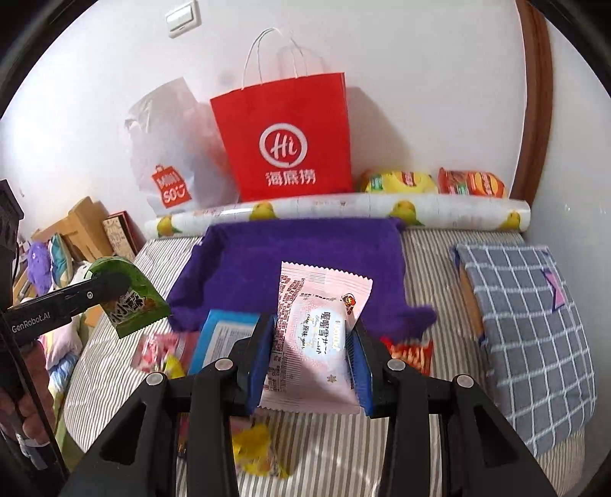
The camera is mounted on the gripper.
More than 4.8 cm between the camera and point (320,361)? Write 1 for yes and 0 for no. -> 1
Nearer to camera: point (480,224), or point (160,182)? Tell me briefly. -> Between point (480,224) and point (160,182), the one closer to the camera is point (480,224).
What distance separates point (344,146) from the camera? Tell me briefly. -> The distance between the lens and point (344,146) is 36.0 cm.
